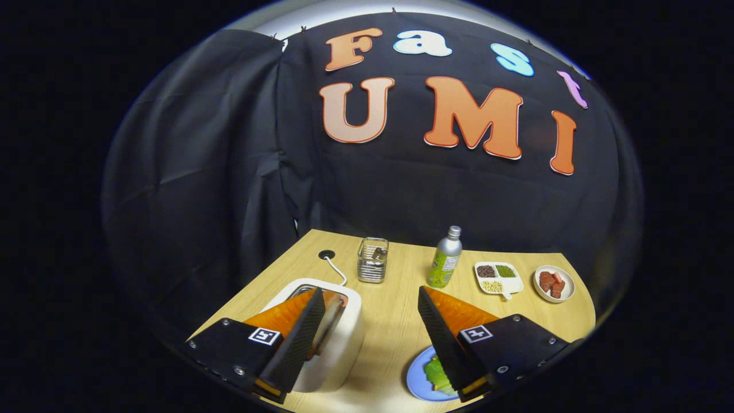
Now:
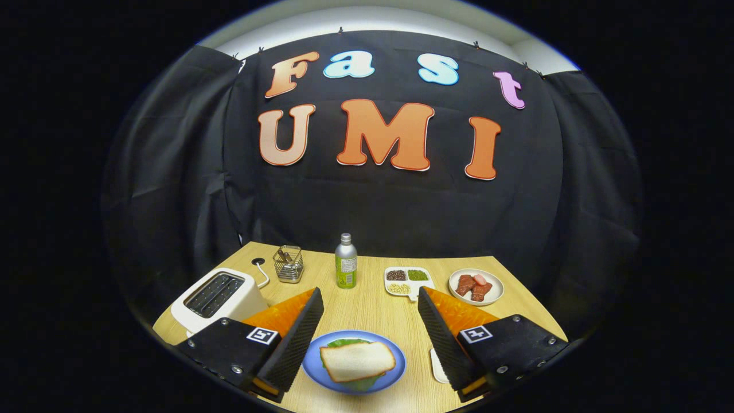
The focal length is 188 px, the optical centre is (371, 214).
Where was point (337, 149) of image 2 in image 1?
[423, 128]
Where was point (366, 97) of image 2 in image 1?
[451, 76]
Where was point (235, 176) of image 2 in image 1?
[291, 156]
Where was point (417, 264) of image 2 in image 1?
[501, 258]
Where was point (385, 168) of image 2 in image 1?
[476, 153]
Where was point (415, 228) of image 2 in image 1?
[500, 221]
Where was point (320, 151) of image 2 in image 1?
[400, 129]
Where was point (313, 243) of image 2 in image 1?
[387, 232]
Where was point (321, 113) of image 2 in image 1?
[402, 89]
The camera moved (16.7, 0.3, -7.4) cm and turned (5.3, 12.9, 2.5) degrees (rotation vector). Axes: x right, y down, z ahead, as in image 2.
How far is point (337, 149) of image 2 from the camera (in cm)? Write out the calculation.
Match in image 1: (423, 128)
Lens distortion: too large to triangulate
Depth: about 68.9 cm
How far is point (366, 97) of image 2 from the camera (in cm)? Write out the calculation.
Match in image 1: (451, 76)
Lens distortion: too large to triangulate
Depth: about 60.6 cm
